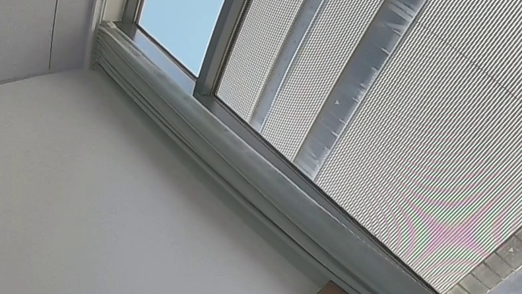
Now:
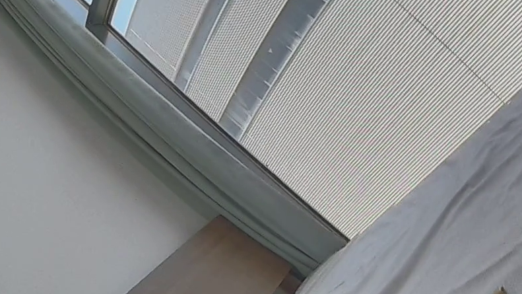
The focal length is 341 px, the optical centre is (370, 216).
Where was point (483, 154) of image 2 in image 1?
out of view
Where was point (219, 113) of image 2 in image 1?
[330, 186]
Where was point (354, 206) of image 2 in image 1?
[463, 275]
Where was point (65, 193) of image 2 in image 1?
[183, 259]
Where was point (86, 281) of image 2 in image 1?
out of view
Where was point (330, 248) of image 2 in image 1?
out of view
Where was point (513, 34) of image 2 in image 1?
out of view
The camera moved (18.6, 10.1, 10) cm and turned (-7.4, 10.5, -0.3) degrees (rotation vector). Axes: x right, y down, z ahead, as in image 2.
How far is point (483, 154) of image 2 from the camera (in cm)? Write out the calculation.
In image 1: out of view, so can't triangulate
Depth ≈ 72.3 cm
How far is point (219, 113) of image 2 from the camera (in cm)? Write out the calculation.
In image 1: (330, 186)
Lens distortion: too large to triangulate
Depth ≈ 134.0 cm
